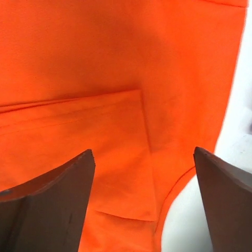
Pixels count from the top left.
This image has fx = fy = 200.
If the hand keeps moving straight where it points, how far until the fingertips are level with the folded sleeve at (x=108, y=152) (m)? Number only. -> 0.030
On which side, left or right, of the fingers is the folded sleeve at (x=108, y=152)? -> left
